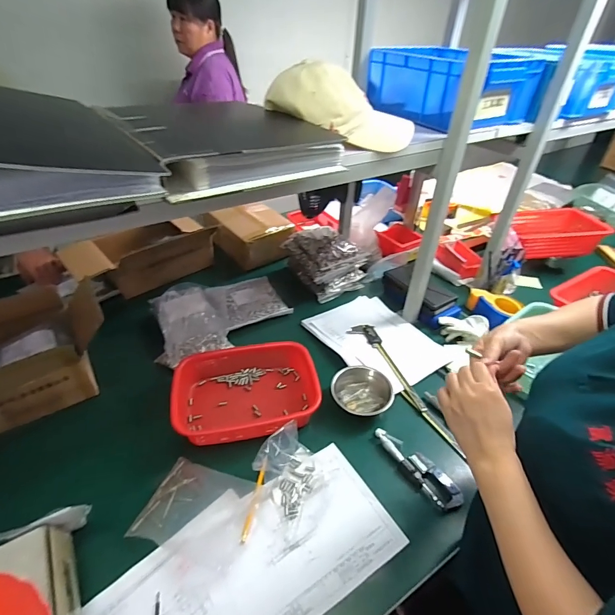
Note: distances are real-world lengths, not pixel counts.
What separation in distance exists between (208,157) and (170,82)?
1.542 meters

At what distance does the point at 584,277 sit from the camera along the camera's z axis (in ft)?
3.341

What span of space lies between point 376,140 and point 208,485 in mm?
667

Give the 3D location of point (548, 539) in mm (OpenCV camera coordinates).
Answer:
(228, 219, 350)

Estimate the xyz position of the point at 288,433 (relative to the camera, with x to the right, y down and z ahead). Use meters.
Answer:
(-0.035, 0.231, 0.676)

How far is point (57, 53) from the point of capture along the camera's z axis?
56.54 inches

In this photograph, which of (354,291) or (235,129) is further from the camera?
(235,129)

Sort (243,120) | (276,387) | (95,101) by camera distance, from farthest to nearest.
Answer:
(95,101)
(243,120)
(276,387)

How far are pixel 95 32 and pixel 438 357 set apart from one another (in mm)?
1766

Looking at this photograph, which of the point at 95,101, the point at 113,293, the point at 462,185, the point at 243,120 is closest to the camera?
the point at 113,293

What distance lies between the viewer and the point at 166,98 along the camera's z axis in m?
1.685

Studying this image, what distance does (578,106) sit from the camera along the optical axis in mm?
864

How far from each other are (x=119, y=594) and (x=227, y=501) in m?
0.183

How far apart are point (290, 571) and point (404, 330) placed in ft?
1.961

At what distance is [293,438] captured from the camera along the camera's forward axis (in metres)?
0.692

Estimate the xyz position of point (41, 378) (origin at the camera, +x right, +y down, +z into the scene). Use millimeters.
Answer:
(-500, 134, 694)

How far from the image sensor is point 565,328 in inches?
21.82

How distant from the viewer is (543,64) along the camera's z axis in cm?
74.3

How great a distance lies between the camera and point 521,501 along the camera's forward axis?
0.367 m

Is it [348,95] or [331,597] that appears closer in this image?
[331,597]

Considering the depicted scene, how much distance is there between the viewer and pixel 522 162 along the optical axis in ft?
2.864

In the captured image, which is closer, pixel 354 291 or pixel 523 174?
pixel 523 174

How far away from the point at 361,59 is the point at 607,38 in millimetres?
2110
